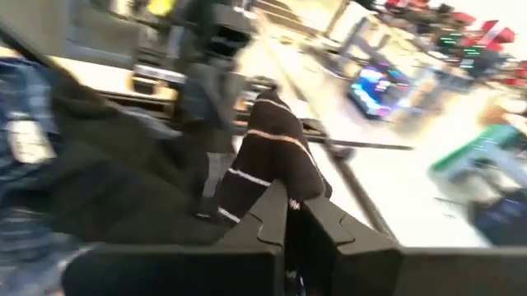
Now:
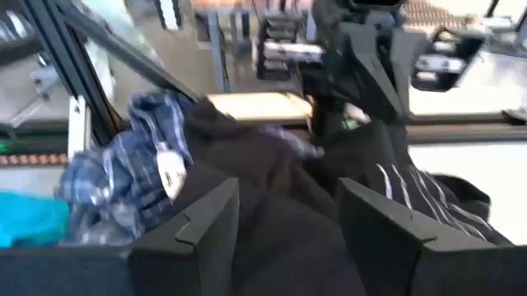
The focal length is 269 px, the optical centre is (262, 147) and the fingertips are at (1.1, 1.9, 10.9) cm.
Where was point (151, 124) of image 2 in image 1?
[3, 89]
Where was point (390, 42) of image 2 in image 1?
[225, 79]
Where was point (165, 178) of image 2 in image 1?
[15, 145]
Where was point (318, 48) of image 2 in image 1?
[180, 74]
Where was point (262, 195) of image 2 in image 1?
[128, 170]
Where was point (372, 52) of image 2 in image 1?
[214, 83]
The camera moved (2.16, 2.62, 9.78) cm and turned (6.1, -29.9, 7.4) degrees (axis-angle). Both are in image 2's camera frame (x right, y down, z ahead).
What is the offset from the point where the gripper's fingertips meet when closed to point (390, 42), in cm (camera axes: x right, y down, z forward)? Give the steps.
Same point in image 1: (225, 79)
Lens distortion: small
Without the rotation = (225, 79) rotated by (-6.1, 29.9, -7.4) degrees = (363, 102)
Disparity in y = 102 - 42 = 60 px
Pixels from centre = 102 - 147 = -45 px
Depth = (focal length * move down - pixels from centre * move ahead) / disparity = (269 * 2.62 - (-45) * 9.78) / 60 = (704.78 - (-440.1)) / 60 = 1144.88 / 60 = 19.1 cm
Right of the camera = (x - centre x) * depth / focal length = (390 - 262) * 19.1 / 269 = 9.1 cm
Down from the camera = (y - centre y) * depth / focal length = (42 - 147) * 19.1 / 269 = -7.5 cm
From the fingertips = (right, down, depth) - fingertips = (9.1, -7.5, 19.1) - (1.1, 1.9, 10.9) = (8.0, -9.4, 8.2) cm
Between the fingers? no
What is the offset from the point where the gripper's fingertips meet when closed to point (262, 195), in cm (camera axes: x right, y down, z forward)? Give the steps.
Same point in image 1: (128, 170)
Lens distortion: small
Without the rotation = (128, 170) rotated by (-6.1, 29.9, -7.4) degrees = (282, 203)
Disparity in x = 282 - 262 = 20 px
Pixels from centre = 282 - 262 = 20 px
Depth = (focal length * move right - pixels from centre * move ahead) / disparity = (269 * 2.16 - 20 * 9.78) / 20 = (581.04 - 195.6) / 20 = 385.44 / 20 = 19.3 cm
Right of the camera = (x - centre x) * depth / focal length = (262 - 262) * 19.3 / 269 = 0.0 cm
Down from the camera = (y - centre y) * depth / focal length = (195 - 147) * 19.3 / 269 = 3.4 cm
From the fingertips = (right, down, depth) - fingertips = (0.0, 3.4, 19.3) - (1.1, 1.9, 10.9) = (-1.1, 1.5, 8.4) cm
Between the fingers? no
